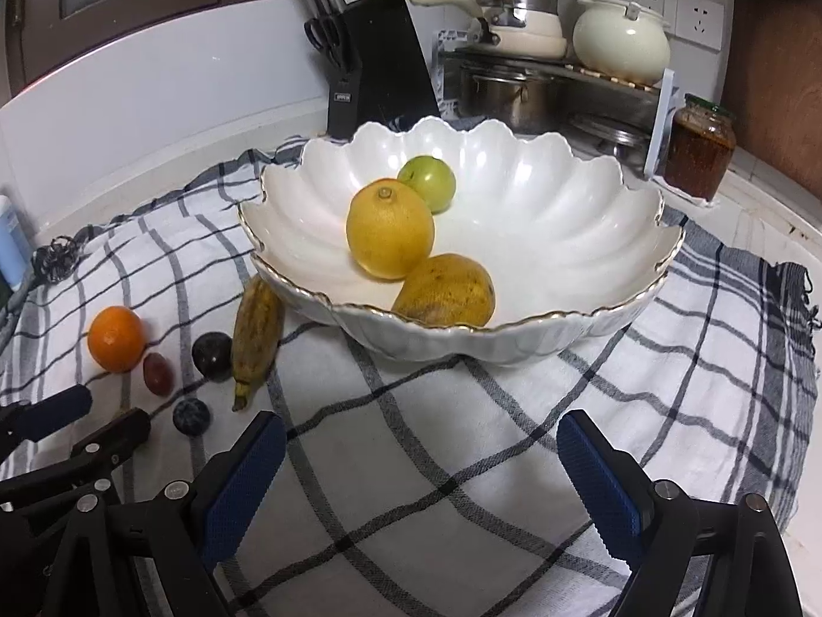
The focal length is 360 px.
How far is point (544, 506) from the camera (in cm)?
13.5
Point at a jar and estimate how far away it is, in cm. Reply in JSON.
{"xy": [701, 148], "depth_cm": 34.0}
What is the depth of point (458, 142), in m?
0.322
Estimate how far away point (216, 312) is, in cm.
22.5
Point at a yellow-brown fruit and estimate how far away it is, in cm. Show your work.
Pixel: (445, 289)
Opposite edges: (401, 290), (494, 291)
Apparent size = sqrt((494 - 401)^2 + (291 - 290)^2) = 93 px
Actual size ≈ 4.4 cm
Depth = focal length * actual size / apparent size = 360 * 4.4 / 93 = 17.0 cm
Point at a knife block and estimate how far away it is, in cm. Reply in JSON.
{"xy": [378, 66], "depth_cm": 41.5}
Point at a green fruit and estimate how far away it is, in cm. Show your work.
Pixel: (428, 182)
Opposite edges: (409, 160), (452, 201)
Apparent size = sqrt((452 - 409)^2 + (201 - 160)^2) = 59 px
Actual size ≈ 4.8 cm
Depth = focal length * actual size / apparent size = 360 * 4.8 / 59 = 29.3 cm
